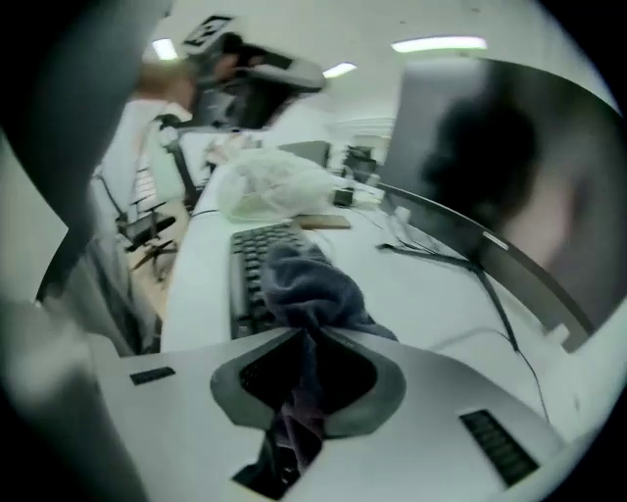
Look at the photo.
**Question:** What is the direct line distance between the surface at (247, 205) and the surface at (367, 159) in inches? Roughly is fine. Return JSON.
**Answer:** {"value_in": 65}

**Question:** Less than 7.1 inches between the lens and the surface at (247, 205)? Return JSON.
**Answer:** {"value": false}

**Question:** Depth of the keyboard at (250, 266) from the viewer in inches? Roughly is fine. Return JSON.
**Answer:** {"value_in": 7}

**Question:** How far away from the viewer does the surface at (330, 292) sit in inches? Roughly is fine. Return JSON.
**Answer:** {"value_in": 4}

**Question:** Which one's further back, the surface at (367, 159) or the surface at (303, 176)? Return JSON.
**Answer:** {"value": "surface at (367, 159)"}

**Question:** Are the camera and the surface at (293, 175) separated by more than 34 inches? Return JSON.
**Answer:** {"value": false}

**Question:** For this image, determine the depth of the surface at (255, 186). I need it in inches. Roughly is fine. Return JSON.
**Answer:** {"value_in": 13}

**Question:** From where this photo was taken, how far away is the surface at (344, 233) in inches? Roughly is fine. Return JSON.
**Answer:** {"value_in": 14}

